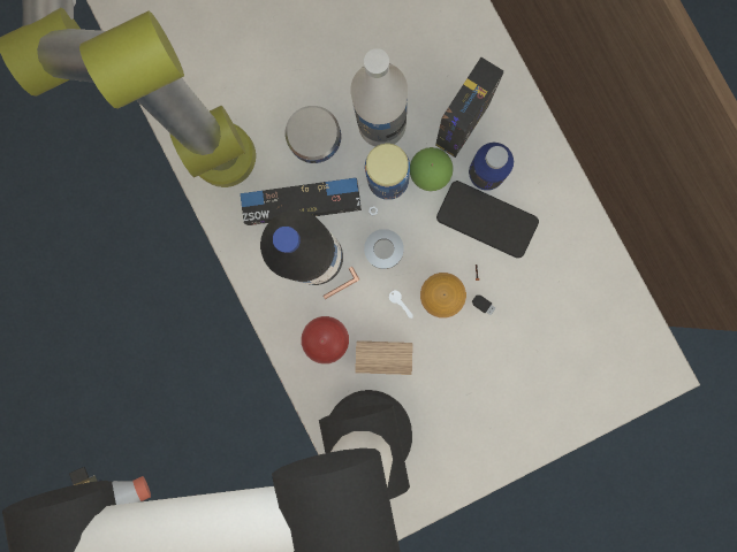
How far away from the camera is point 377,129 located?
41.68 inches

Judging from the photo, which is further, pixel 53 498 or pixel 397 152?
pixel 397 152

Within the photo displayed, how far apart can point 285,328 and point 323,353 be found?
0.322 feet

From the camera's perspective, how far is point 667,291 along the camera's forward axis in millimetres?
1631

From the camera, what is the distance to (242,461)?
1.967 metres

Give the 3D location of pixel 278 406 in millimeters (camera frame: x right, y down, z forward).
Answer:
(-238, 344, 1969)

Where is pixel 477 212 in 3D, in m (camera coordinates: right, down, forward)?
(0.169, -0.099, 1.160)

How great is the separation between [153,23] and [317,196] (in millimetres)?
410

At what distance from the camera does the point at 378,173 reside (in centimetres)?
104.6

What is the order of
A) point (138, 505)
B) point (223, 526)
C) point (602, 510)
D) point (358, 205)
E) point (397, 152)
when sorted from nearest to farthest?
point (223, 526)
point (138, 505)
point (397, 152)
point (358, 205)
point (602, 510)

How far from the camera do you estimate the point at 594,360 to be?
115.2 cm

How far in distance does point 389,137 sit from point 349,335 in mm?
310

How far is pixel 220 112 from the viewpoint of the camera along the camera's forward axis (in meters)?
1.049

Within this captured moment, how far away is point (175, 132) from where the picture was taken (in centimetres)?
96.1

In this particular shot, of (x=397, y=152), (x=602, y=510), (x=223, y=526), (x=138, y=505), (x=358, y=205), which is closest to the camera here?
(x=223, y=526)

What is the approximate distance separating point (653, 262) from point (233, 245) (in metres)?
0.941

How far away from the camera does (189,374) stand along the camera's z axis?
6.504 ft

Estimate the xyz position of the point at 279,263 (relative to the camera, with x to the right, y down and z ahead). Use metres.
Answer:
(-0.109, -0.015, 0.917)

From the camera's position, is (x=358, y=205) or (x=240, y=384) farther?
(x=240, y=384)

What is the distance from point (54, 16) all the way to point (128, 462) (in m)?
1.389

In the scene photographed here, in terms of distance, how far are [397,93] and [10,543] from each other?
2.198 feet

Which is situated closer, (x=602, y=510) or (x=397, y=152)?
(x=397, y=152)

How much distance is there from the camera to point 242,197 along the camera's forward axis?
114.8 cm
